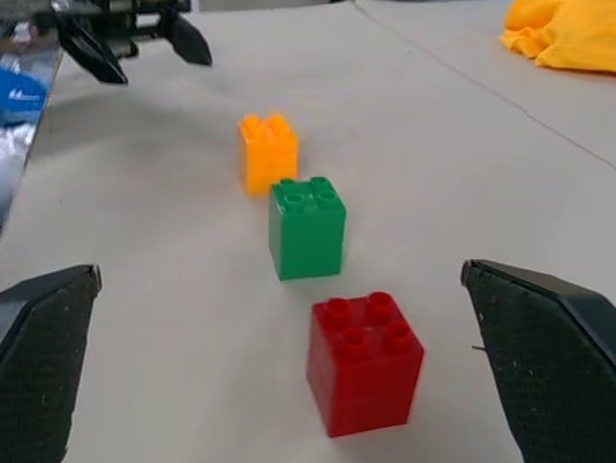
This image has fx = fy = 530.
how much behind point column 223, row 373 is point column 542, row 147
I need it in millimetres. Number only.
188
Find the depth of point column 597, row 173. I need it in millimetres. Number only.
366
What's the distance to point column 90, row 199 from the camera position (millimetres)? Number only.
317
